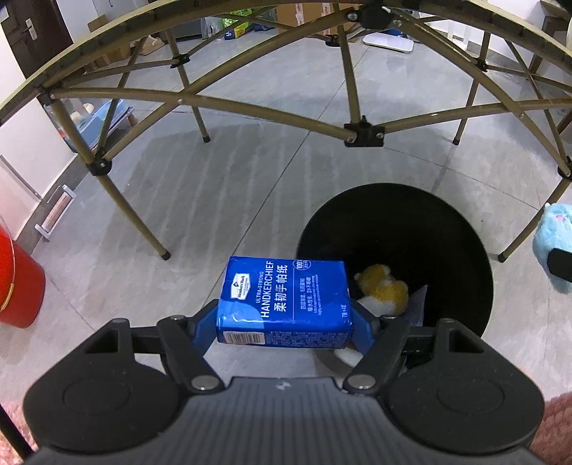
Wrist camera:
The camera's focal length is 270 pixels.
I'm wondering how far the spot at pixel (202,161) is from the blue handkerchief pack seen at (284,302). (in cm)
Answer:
~73.4 cm
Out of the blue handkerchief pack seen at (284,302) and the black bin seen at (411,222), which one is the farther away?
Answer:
the black bin
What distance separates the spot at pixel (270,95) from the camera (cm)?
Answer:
~93.9 cm
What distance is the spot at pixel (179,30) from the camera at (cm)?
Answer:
~160.5 cm
